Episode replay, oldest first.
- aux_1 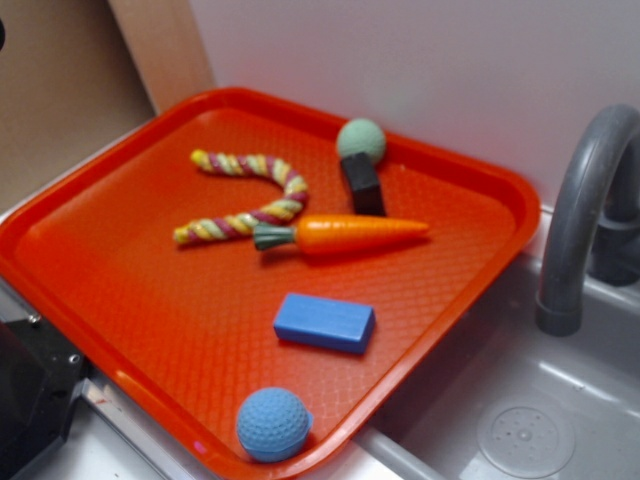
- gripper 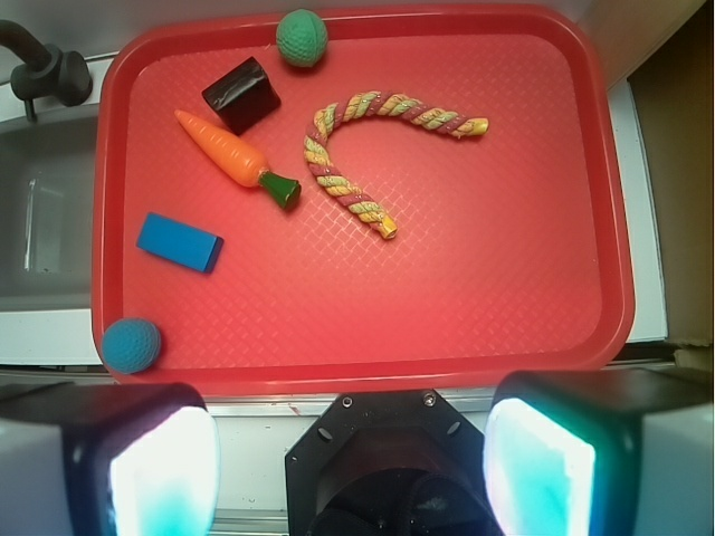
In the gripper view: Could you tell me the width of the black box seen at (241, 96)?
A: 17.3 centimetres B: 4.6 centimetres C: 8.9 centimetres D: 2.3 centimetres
B: 4.6 centimetres
